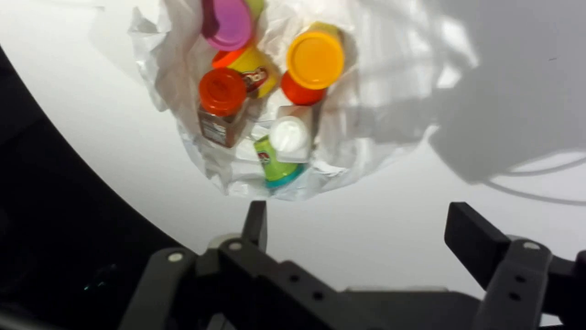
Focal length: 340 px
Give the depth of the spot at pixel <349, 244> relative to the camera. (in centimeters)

Around 53.1 centimeters.

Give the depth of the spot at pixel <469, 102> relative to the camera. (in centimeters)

Around 33.6 centimeters.

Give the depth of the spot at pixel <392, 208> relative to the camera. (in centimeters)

Around 45.8 centimeters.

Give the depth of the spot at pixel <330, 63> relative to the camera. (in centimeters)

Around 29.4 centimeters.

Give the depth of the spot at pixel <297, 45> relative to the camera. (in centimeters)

Around 29.0 centimeters.

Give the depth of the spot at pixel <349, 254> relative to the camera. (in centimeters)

Around 54.9 centimeters.

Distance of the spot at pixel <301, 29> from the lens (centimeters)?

Around 32.3 centimeters.

